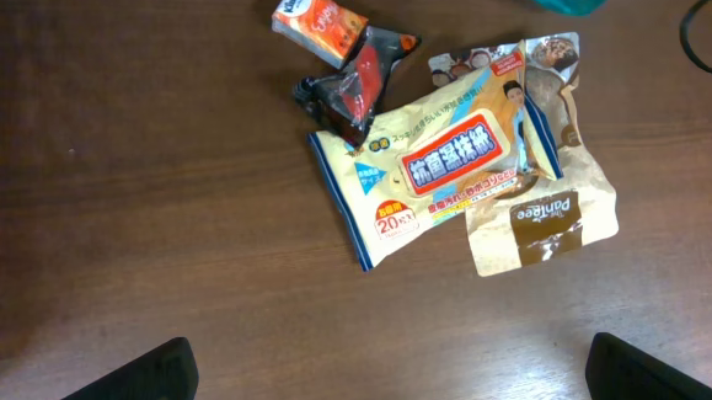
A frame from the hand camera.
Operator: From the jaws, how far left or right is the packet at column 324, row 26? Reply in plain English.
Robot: 6.3 cm left or so.
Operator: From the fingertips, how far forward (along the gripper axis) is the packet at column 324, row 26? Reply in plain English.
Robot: 32.6 cm forward.
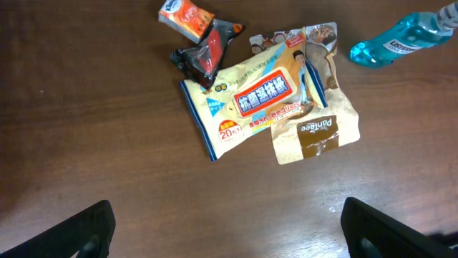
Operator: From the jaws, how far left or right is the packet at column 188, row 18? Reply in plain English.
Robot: 6.3 cm left or so.
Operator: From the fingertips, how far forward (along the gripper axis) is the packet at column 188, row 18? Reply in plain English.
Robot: 32.6 cm forward.
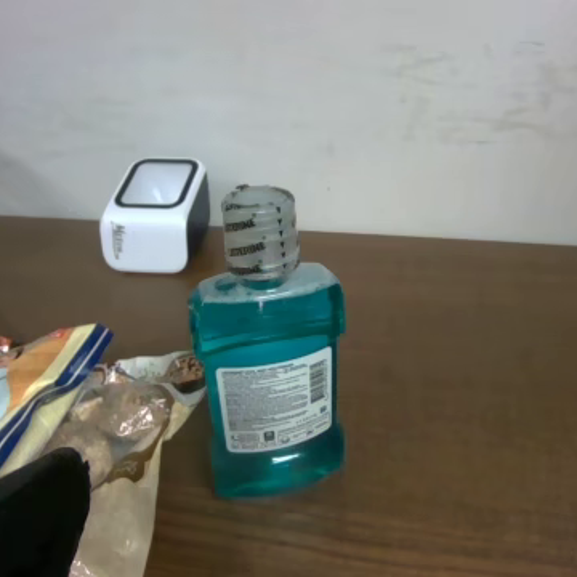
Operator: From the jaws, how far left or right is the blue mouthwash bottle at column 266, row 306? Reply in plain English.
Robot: 3.2 cm left or so.
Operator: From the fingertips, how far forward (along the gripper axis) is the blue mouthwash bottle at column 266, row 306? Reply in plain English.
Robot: 14.1 cm forward.
